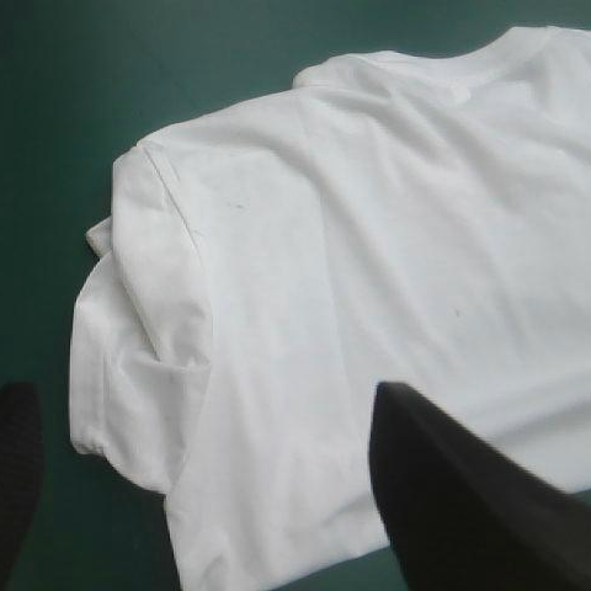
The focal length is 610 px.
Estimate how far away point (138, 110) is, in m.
0.422
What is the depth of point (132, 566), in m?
0.343
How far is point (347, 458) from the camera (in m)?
0.361
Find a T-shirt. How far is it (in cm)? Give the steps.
Location: (358, 283)
Opposite edges: (336, 57), (336, 563)
Apparent size = 563 − 57 = 506 px
Physical size ≈ 32.9 cm
Distance = focal length × physical size ÷ apparent size = 610 × 32.9 ÷ 506 = 39.7 cm
